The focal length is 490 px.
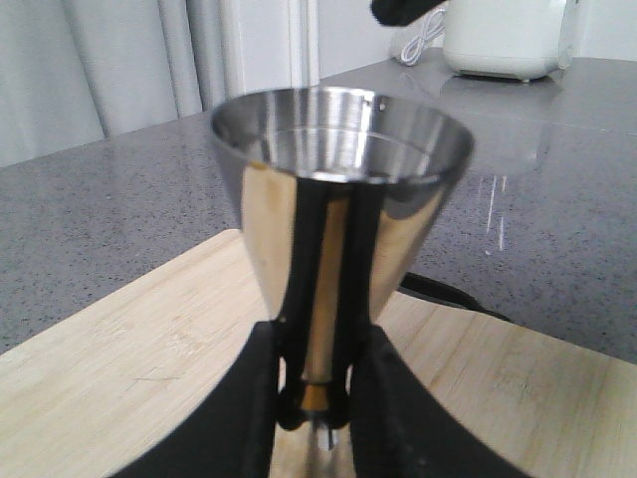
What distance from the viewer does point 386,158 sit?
0.106m

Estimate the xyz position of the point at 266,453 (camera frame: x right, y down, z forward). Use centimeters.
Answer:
(-0.7, 3.1, 6.6)

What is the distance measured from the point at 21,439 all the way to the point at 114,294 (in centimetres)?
9.4

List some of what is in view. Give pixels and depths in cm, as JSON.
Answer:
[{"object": "steel jigger", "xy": [338, 189], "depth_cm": 6.6}]

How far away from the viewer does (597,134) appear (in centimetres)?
58.4

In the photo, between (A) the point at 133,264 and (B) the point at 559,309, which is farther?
(A) the point at 133,264

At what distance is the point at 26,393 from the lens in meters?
0.209

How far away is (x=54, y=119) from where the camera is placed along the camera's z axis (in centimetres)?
54.5

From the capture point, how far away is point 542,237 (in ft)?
1.193

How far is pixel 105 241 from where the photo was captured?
1.204 ft

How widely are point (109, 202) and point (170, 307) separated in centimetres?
20.7

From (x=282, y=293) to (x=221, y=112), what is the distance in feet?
0.113

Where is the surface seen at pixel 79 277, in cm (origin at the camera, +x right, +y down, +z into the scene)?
(-15.7, 3.8, 32.3)

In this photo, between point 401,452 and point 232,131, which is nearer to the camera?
point 401,452

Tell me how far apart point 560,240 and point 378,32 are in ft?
2.536

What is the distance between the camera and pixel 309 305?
84mm

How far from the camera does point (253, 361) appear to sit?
8.7cm

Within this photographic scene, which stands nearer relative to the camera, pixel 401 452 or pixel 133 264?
pixel 401 452
